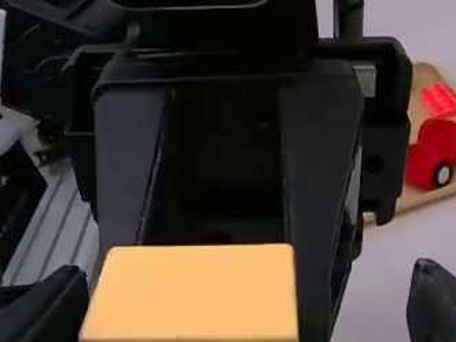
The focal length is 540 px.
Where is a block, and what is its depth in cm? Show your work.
Position in the image: (190, 322)
Opposite edges: (81, 331), (297, 331)
Apparent size = 297 - 81 = 216 px
Actual size ≈ 3.1 cm
Distance from the camera = focal length * actual size / apparent size = 540 * 3.1 / 216 = 7.8 cm
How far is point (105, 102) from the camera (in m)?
0.135
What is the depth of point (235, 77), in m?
0.139
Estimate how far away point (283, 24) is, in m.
0.148
